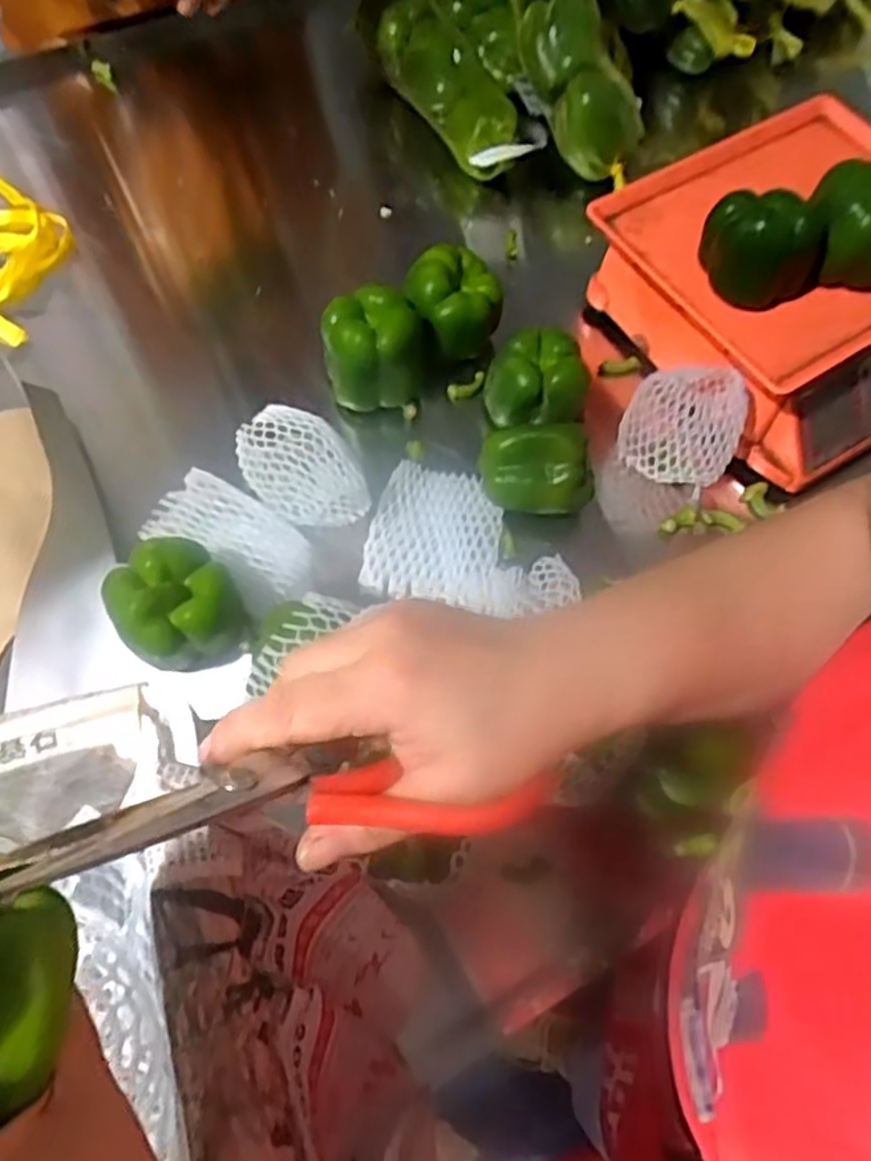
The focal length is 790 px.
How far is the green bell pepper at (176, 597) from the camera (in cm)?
57.7
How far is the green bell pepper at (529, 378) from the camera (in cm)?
69.4
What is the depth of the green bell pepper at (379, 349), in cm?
68.8
